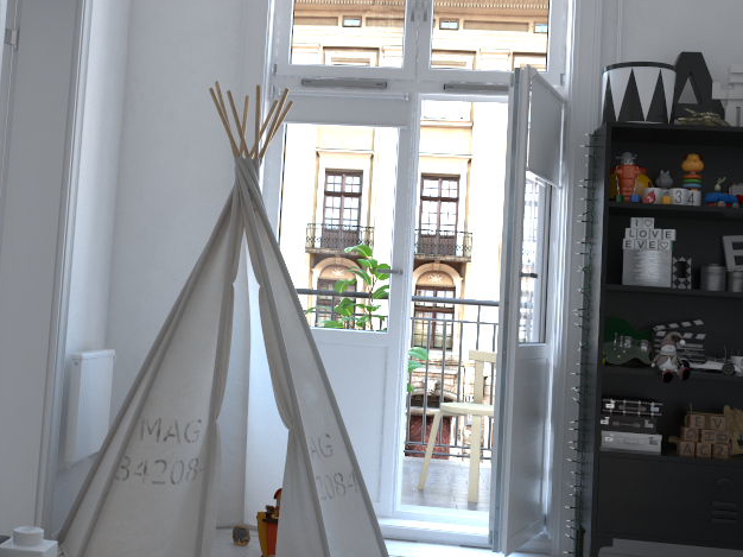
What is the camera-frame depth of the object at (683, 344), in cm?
406.6
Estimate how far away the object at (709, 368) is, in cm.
390.3
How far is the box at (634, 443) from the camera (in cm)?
398.8
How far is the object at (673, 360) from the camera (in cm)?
381.3
